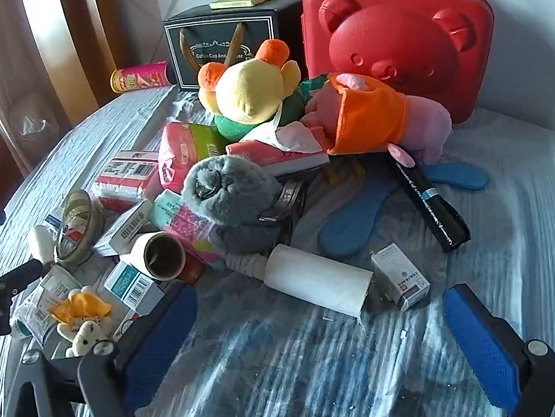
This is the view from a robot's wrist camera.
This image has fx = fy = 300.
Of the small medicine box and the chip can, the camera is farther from the chip can.
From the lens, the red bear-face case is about 355 mm away.
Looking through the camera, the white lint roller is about 268 mm away.
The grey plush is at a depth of 262 mm.
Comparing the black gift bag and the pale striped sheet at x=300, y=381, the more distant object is the black gift bag.
